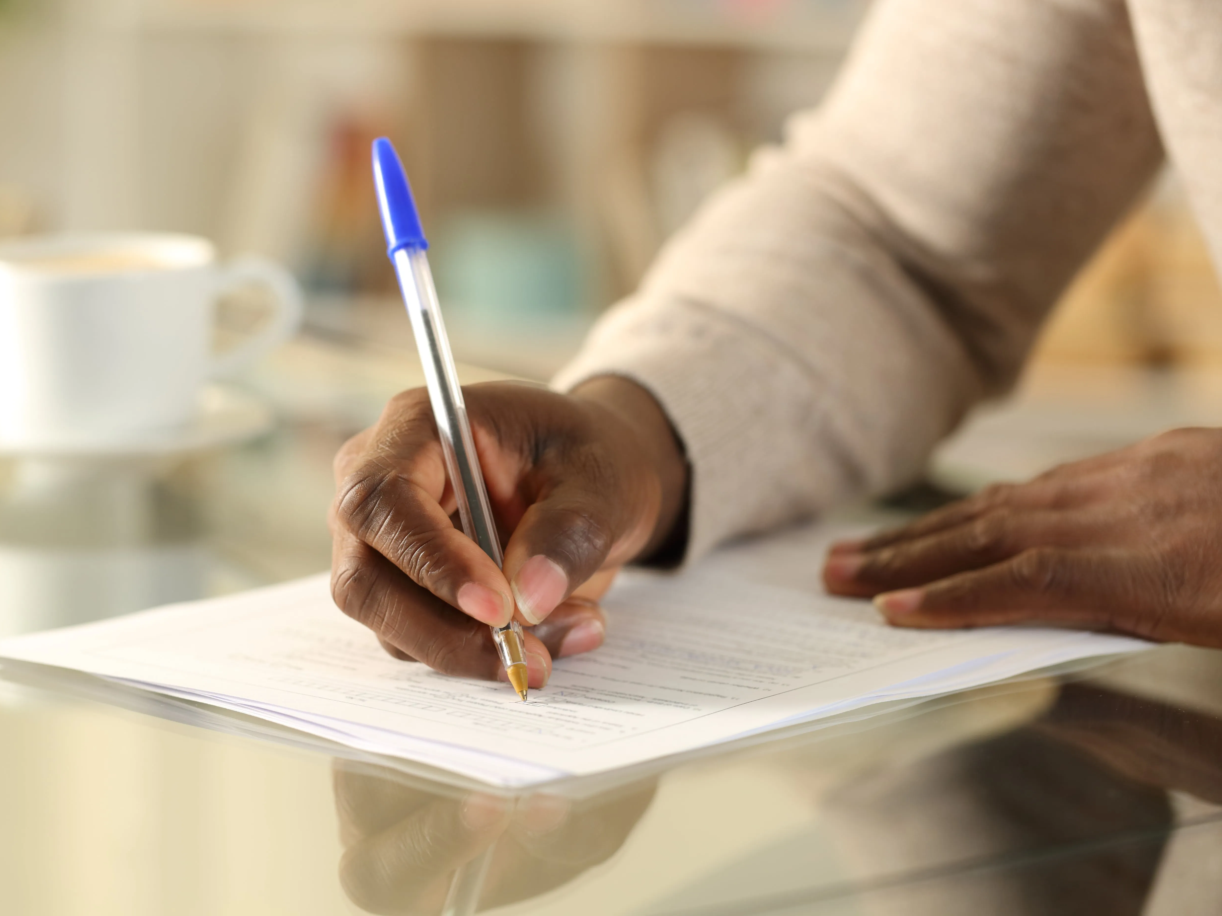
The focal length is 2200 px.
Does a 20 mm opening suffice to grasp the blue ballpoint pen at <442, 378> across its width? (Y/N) Y.
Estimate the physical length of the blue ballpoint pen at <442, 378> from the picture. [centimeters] Judging from the image, the blue ballpoint pen at <442, 378> is about 15.3 cm long.
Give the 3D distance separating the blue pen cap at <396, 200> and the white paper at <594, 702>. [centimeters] Straight-line distance, the blue pen cap at <396, 200> to the white paper at <594, 702>: 15.0 cm.
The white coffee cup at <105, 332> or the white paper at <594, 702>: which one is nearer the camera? The white coffee cup at <105, 332> and the white paper at <594, 702> differ in depth, and the closer of them is the white paper.
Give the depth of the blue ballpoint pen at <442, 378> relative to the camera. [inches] The blue ballpoint pen at <442, 378> appears at a camera distance of 22.9 in.
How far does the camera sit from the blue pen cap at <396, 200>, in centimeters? The blue pen cap at <396, 200> is at a depth of 59.8 cm.
